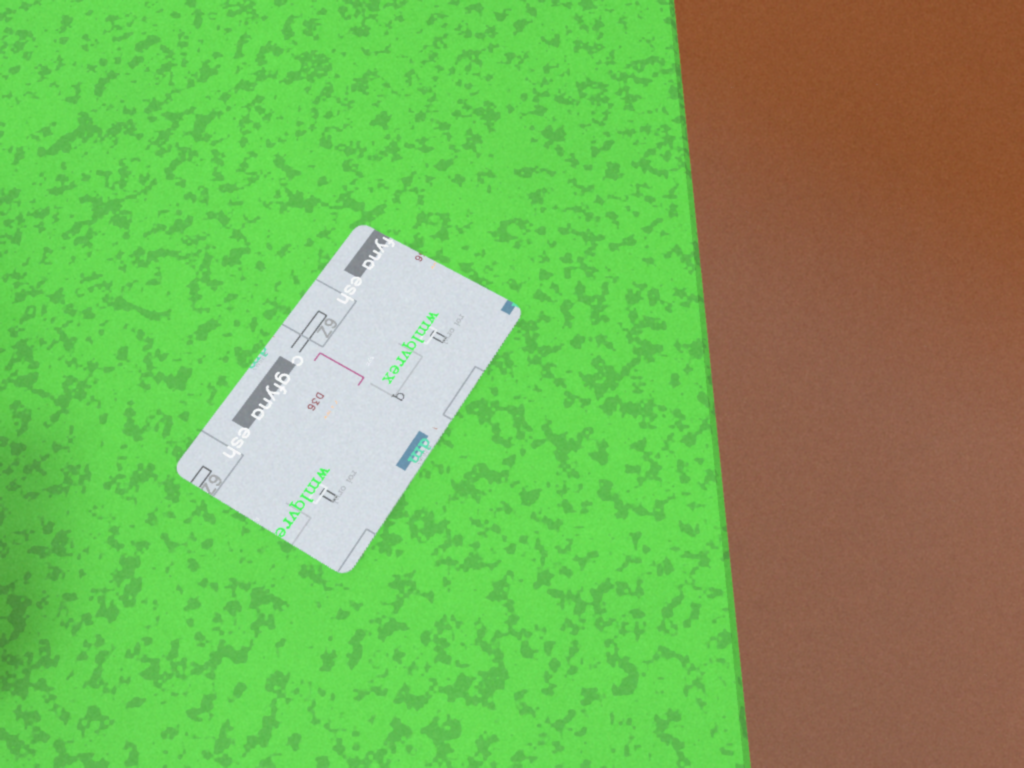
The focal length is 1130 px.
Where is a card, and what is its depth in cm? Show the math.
Pixel: (350, 397)
Opposite edges: (259, 524), (434, 261)
Apparent size = √((434 − 259)² + (524 − 261)²) = 316 px
Physical size ≈ 8.6 cm
Distance = focal length × physical size ÷ apparent size = 1130 × 8.6 ÷ 316 = 30.8 cm
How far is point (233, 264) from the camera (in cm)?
31.5
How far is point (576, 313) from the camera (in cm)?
30.8
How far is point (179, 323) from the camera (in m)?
0.31
